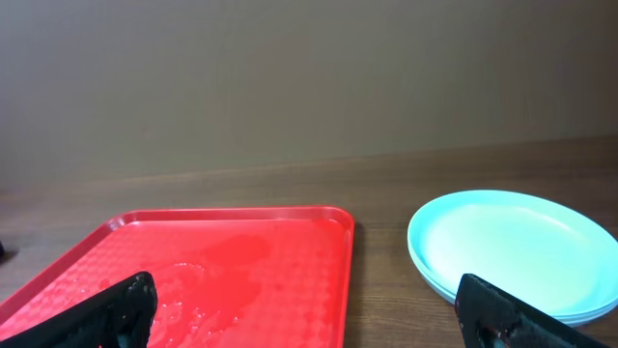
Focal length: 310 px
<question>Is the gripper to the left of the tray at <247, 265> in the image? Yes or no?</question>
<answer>no</answer>
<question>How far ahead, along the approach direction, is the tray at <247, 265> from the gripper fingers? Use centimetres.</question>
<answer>about 23.1 centimetres</answer>
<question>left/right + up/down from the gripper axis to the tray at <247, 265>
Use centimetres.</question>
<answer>7.3 centimetres left, 19.2 centimetres down</answer>
